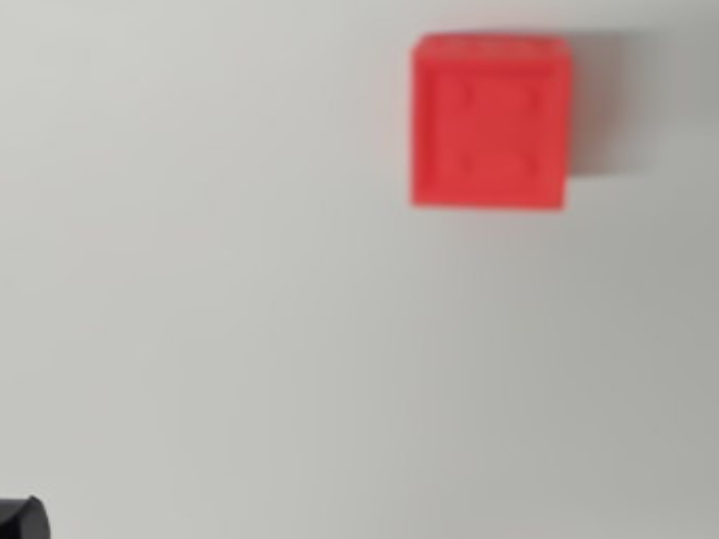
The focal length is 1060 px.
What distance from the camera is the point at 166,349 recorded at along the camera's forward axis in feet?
1.481

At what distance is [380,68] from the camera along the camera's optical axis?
40.5 centimetres

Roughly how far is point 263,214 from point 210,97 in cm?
4.9

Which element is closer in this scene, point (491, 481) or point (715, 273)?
point (715, 273)

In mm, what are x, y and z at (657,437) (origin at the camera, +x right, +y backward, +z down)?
(124, -434, 70)

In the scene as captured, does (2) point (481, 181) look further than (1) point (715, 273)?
No

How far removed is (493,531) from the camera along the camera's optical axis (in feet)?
1.501

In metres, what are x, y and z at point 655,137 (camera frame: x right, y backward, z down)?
(0.113, -0.398, -0.051)

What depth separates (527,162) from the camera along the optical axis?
0.358 metres

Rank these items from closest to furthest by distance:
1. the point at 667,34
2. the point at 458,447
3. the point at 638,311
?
1. the point at 667,34
2. the point at 638,311
3. the point at 458,447

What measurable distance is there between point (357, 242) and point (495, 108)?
0.315 feet

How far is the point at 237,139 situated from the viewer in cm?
42.0

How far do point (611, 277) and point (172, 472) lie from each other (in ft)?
0.668

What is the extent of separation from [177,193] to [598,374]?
0.604ft

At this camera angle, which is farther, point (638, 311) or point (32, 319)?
point (32, 319)

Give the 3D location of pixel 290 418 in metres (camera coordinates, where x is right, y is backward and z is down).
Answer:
(-0.028, -0.454, 0.062)

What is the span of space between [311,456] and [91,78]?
17.6cm

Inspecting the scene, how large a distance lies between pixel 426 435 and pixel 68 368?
5.92 inches

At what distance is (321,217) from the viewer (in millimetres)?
425

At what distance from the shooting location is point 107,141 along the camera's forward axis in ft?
1.403

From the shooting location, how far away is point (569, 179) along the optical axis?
40.7cm

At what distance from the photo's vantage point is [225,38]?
1.343 ft

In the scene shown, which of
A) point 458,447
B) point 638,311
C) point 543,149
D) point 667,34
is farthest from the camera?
point 458,447
